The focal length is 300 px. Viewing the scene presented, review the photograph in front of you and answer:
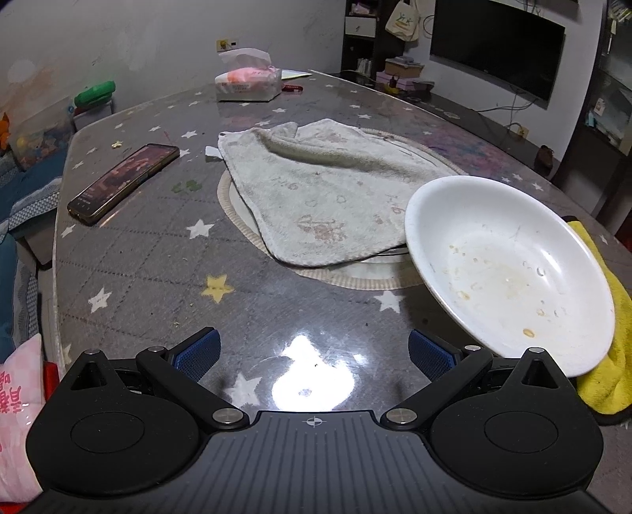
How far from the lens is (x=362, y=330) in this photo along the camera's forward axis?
7.77 inches

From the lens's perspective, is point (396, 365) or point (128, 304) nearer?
point (396, 365)

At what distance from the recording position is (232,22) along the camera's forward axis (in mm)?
1492

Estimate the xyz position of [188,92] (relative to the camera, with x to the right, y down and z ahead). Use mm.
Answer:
(-316, -418, 606)

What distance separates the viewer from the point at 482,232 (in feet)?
0.89

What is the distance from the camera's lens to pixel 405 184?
33.3cm

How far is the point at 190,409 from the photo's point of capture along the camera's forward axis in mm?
62

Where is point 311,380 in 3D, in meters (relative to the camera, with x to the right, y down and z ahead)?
(-0.001, 0.075, 0.172)

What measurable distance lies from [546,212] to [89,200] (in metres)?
0.53

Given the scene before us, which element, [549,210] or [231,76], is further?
[231,76]

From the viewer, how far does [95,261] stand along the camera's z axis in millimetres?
227

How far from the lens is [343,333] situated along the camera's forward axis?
19.5 centimetres

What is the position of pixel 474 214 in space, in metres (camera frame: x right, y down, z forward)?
(0.169, -0.047, 0.277)

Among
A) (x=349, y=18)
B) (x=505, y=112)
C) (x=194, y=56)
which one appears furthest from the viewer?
(x=349, y=18)

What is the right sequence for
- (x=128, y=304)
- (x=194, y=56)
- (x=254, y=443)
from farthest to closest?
(x=194, y=56) > (x=128, y=304) > (x=254, y=443)

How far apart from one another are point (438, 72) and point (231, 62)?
2.23 m

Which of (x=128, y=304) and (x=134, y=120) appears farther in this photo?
(x=134, y=120)

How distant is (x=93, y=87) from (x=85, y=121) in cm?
20.4

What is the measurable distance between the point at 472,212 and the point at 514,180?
193mm

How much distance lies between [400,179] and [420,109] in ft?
1.16

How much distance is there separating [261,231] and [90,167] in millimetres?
347

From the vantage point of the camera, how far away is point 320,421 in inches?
2.36

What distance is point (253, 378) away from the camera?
170mm
